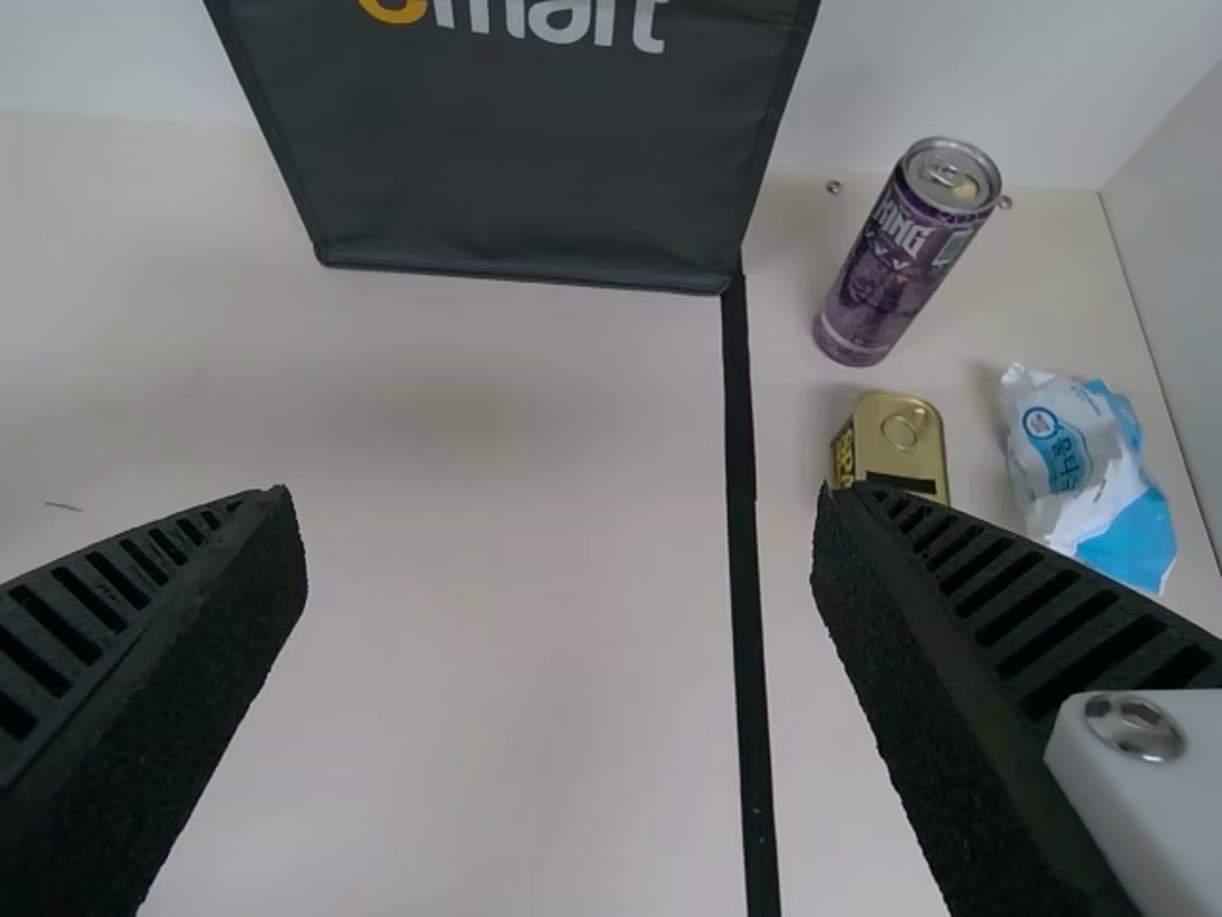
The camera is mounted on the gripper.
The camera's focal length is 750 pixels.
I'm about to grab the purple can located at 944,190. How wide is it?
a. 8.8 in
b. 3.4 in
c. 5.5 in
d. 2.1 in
d
